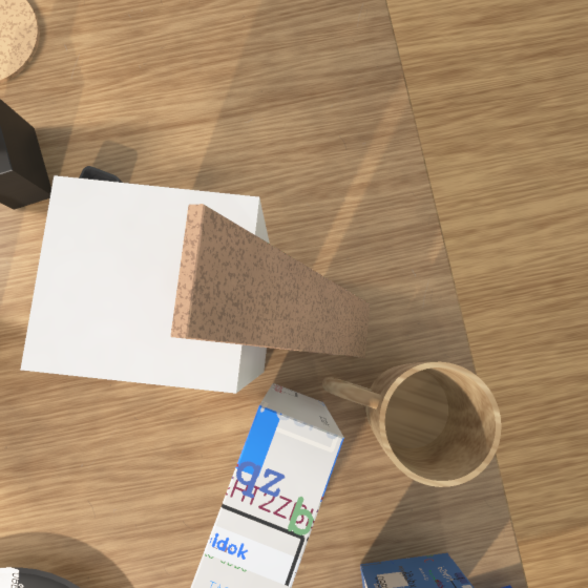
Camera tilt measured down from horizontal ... 83°
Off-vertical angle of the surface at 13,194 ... 0°
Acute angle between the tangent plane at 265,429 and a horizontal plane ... 0°
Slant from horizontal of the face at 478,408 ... 88°
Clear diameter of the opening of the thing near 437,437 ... 0.068 m
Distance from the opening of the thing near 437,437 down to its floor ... 0.077 m
